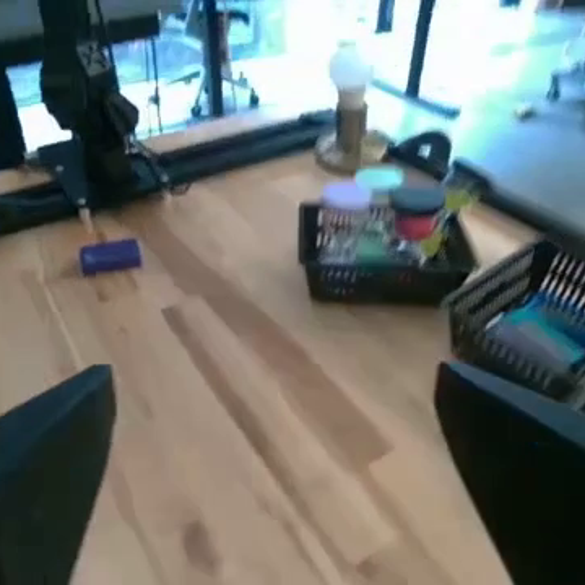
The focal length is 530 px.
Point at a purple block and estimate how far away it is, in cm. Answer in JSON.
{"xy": [109, 257], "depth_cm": 54.9}
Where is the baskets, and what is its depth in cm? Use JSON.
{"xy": [389, 246], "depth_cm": 47.5}
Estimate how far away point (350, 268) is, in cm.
46.6
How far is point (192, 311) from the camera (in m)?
0.499
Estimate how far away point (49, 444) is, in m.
0.075
